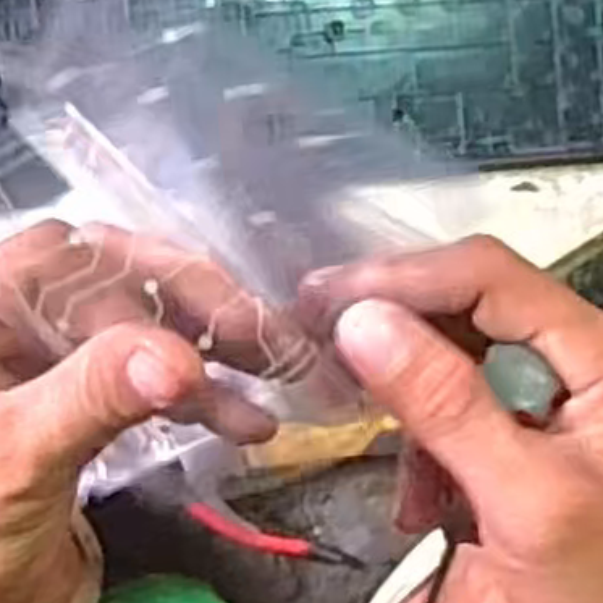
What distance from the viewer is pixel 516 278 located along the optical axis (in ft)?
0.994

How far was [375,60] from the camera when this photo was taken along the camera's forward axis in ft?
1.662

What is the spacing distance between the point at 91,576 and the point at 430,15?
0.375 m

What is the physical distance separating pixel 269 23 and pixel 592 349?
249mm

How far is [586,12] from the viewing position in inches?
20.49

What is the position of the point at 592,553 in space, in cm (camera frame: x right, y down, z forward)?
(6.9, 6.0, 29.5)

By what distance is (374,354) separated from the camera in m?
0.297

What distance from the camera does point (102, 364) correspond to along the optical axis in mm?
271

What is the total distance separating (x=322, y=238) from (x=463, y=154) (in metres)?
0.070

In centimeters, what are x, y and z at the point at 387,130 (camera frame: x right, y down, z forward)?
(3.6, -7.3, 51.2)

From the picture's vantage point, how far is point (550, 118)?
1.714 ft

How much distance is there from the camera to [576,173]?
527 millimetres

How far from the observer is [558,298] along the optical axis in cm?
30.5

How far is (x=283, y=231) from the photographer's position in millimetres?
510

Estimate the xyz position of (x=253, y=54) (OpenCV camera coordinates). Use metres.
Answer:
(-0.020, -0.104, 0.499)
